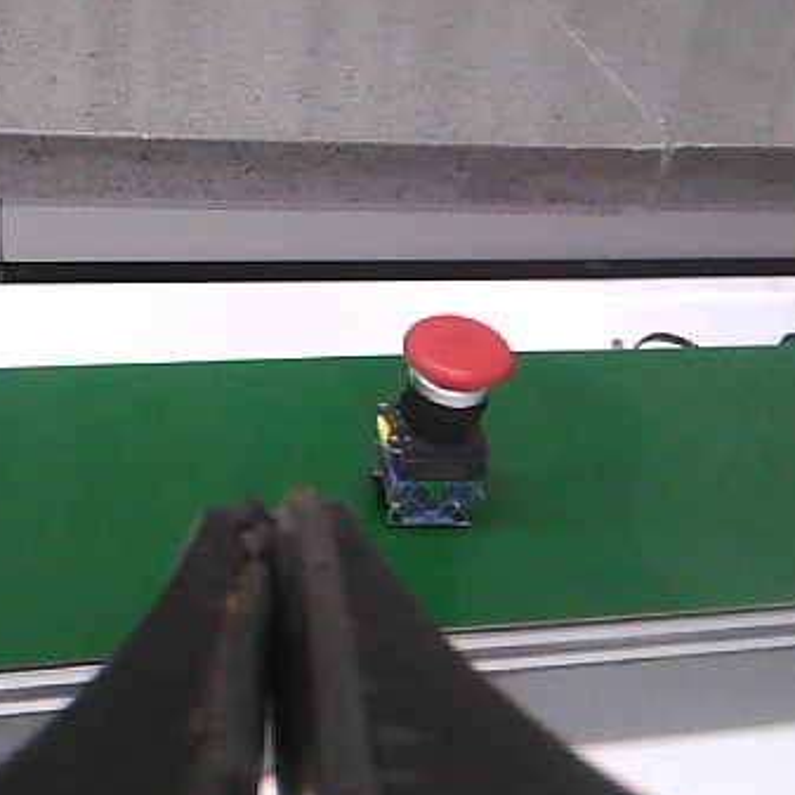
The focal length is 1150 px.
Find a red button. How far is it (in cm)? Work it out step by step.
Position in the image: (456, 355)
Edge pixels: (404, 352), (513, 352)
Size in pixels = 513 - 404 = 109 px
Physical size ≈ 3.7 cm
Depth = focal length · physical size / size in pixels = 1150 · 3.7 / 109 = 39.0 cm
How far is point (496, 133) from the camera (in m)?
0.648
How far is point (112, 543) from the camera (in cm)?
40.0
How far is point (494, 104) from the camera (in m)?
0.678
